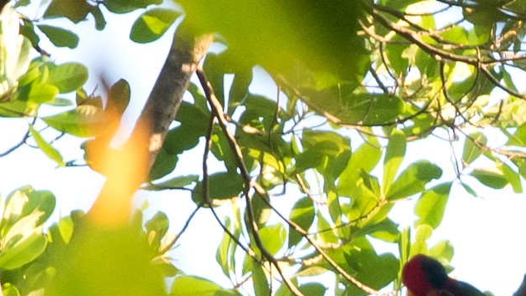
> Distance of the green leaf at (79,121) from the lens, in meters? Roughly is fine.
Its depth is about 1.83 m.
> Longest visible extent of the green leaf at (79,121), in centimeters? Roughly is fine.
I'd say 9 cm.
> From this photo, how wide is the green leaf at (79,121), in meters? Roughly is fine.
0.04 m, roughly.
